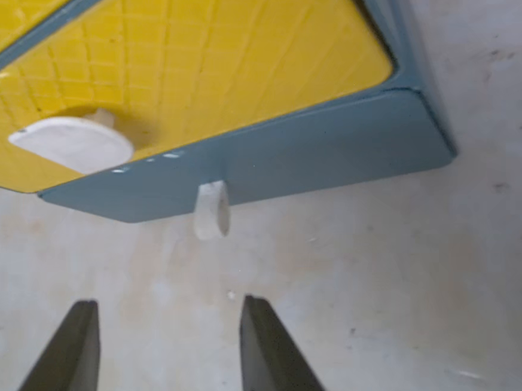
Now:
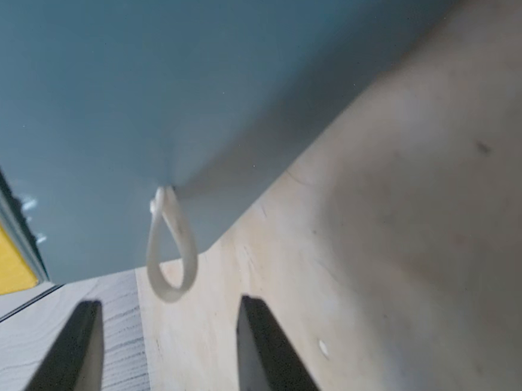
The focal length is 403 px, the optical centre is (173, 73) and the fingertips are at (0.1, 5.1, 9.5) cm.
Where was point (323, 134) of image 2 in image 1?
[292, 195]
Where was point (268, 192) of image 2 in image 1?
[237, 206]
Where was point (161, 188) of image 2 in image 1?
[221, 181]
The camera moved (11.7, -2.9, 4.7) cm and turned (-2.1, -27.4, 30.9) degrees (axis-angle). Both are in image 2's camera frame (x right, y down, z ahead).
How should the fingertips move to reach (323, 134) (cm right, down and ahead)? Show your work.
Match in image 1: (292, 195)
Lens distortion: small
Without the rotation = (292, 195) rotated by (2.1, 27.4, -30.9) degrees = (615, 51)
Parallax in x = 615 - 323 = 292 px
Pixels from centre = 615 - 173 = 442 px
Depth = (focal length * move right - pixels from centre * move ahead) / parallax = (403 * 11.7 - 442 * 4.7) / 292 = (4715.1 - 2077.4) / 292 = 2637.7 / 292 = 9.0 cm
Right of the camera = (x - centre x) * depth / focal length = (323 - 173) * 9.0 / 403 = 3.3 cm
Down from the camera = (y - centre y) * depth / focal length = (134 - 73) * 9.0 / 403 = 1.4 cm
From the fingertips = (right, down, depth) - fingertips = (3.3, 1.4, 9.0) - (0.1, 5.1, 9.5) = (3.2, -3.7, -0.5) cm
Between the fingers? no
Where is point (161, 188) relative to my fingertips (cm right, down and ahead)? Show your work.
Match in image 1: (221, 181)
Lens distortion: small
Without the rotation = (221, 181) rotated by (2.1, 27.4, -30.9) degrees = (497, 81)
Parallax in x = 497 - 161 = 336 px
Pixels from centre = 497 - 173 = 324 px
Depth = (focal length * move right - pixels from centre * move ahead) / parallax = (403 * 11.7 - 324 * 4.7) / 336 = (4715.1 - 1522.8) / 336 = 3192.3 / 336 = 9.5 cm
Right of the camera ≈ -0.3 cm
Down from the camera ≈ 2.5 cm
From the fingertips = (right, down, depth) - fingertips = (-0.3, 2.5, 9.5) - (0.1, 5.1, 9.5) = (-0.4, -2.6, 0.0) cm
Between the fingers? no
